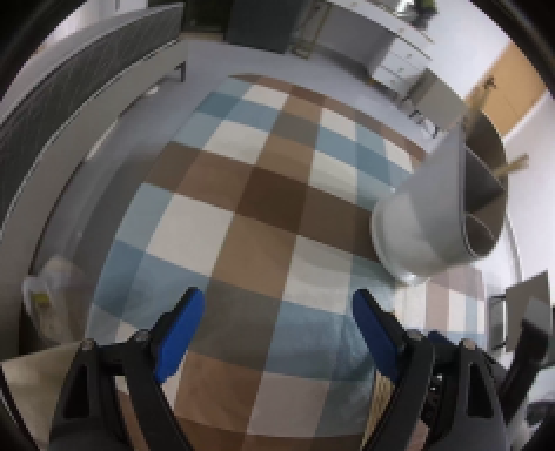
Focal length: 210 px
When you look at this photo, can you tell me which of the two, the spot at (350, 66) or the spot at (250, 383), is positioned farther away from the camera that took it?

The spot at (350, 66)

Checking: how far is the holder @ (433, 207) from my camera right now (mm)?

136 millimetres

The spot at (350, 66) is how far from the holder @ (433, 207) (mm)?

2149 millimetres

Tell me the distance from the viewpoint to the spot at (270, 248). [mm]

192 millimetres

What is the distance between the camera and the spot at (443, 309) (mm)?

220 millimetres

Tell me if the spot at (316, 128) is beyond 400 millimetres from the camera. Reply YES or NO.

NO

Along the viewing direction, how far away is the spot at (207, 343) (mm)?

147 millimetres

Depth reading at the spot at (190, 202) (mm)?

189 millimetres

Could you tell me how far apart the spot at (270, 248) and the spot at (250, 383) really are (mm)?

119 millimetres

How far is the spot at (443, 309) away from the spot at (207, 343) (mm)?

298 millimetres

